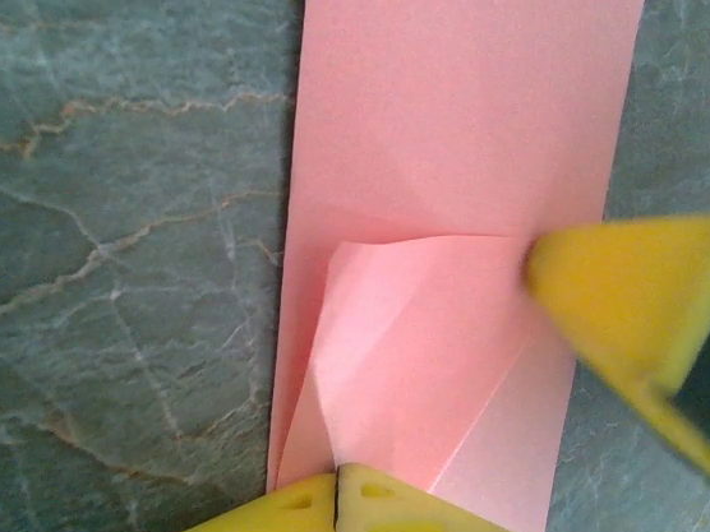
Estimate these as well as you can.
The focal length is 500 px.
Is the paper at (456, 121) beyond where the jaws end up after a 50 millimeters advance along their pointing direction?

No

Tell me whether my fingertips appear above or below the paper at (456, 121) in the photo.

The fingertips appear below the paper at (456, 121) in the photo.

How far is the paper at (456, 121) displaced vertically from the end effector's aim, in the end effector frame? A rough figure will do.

I'd say 63 millimeters up.

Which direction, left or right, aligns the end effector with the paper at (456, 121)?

Right, no doubt.

